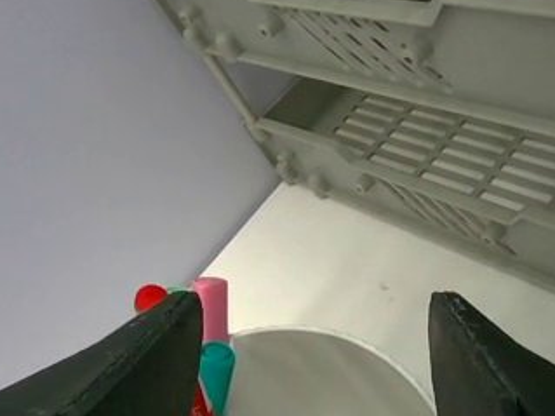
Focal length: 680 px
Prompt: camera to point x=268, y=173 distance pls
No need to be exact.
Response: That's 0.43 m.

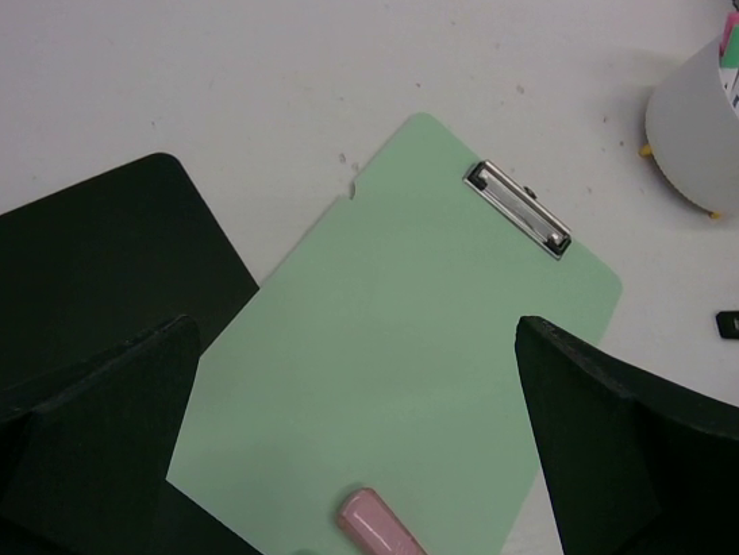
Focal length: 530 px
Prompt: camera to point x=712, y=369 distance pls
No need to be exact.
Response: That's 0.42 m.

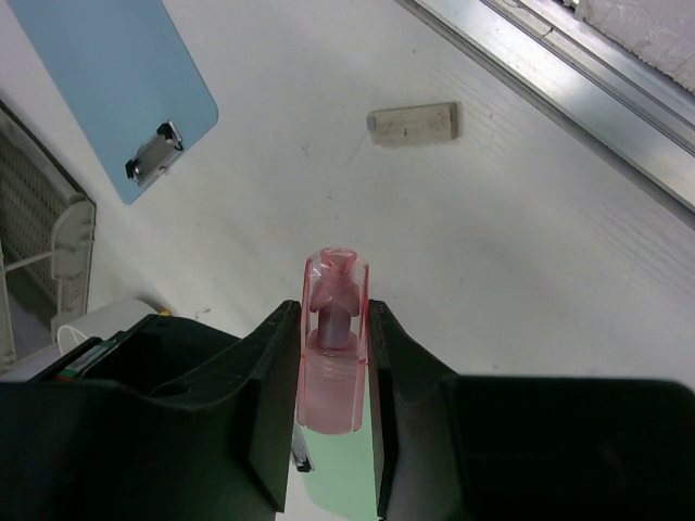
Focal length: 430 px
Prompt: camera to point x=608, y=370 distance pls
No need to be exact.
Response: That's 0.26 m.

